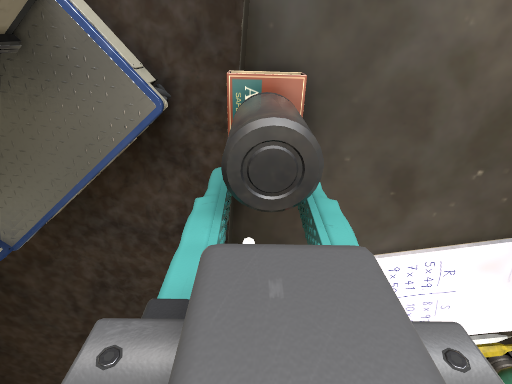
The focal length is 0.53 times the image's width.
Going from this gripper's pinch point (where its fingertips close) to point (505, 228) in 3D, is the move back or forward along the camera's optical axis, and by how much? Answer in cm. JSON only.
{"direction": "forward", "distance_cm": 2.3}

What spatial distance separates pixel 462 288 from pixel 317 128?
173 millimetres

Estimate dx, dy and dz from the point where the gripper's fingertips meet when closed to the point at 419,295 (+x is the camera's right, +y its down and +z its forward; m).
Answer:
(0.122, 0.087, 0.047)

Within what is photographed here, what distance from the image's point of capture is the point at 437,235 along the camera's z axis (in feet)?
0.64

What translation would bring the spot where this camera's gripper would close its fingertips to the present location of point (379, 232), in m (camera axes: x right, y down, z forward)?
(0.081, 0.035, 0.024)

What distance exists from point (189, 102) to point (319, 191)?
32.50 inches

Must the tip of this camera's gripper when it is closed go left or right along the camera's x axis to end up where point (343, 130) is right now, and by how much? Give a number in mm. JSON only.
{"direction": "right", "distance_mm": 45}

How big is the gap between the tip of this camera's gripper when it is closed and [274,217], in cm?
3.1

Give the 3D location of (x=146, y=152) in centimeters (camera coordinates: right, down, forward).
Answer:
(-37.5, -13.5, 95.3)

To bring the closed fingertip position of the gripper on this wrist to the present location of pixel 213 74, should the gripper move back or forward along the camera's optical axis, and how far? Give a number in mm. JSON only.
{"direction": "forward", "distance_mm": 670}

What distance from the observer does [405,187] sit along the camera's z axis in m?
0.18

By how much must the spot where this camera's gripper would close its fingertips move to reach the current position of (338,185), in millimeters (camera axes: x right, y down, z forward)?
(47, 3, 7)

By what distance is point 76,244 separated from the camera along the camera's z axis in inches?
44.75

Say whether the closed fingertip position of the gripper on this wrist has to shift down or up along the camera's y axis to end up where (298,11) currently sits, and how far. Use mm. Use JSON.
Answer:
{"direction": "up", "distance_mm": 79}

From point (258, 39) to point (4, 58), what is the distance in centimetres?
84.7

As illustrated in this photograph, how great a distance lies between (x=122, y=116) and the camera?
2.420 feet

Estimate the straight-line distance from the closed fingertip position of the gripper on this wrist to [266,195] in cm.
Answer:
7.0

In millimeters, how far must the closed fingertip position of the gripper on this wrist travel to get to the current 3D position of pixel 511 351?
282

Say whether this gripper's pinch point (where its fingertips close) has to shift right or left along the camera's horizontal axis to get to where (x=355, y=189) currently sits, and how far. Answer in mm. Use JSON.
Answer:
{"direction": "right", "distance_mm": 59}

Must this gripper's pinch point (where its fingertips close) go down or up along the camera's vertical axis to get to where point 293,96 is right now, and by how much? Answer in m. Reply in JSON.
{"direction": "up", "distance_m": 0.040}
